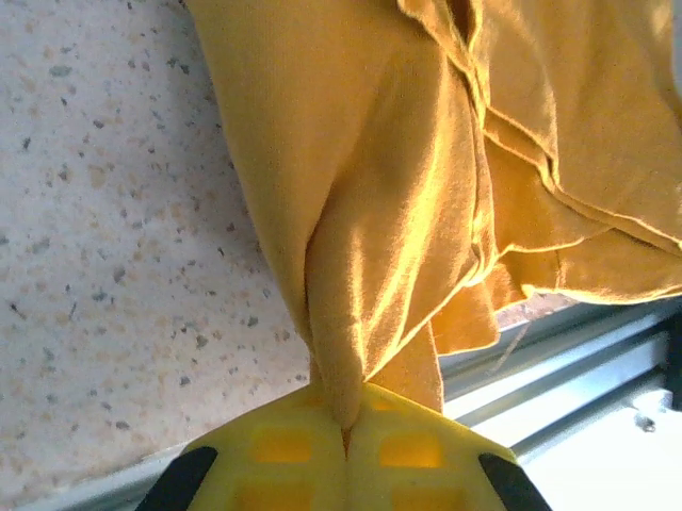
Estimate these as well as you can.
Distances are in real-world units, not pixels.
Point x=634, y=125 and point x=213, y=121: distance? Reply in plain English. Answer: roughly 0.181 metres
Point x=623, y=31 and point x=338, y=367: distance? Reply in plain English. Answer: roughly 0.200 metres
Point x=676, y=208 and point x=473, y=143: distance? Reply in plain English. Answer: roughly 0.116 metres
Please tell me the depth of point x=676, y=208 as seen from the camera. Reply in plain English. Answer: Roughly 0.184 metres from the viewpoint.
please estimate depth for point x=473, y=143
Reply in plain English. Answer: The camera is 0.138 metres from point x=473, y=143.
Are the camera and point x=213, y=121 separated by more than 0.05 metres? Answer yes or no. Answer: Yes
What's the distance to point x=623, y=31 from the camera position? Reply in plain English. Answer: Estimated at 0.182 metres.
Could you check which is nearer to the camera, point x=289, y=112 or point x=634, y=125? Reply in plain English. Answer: The nearer one is point x=289, y=112.
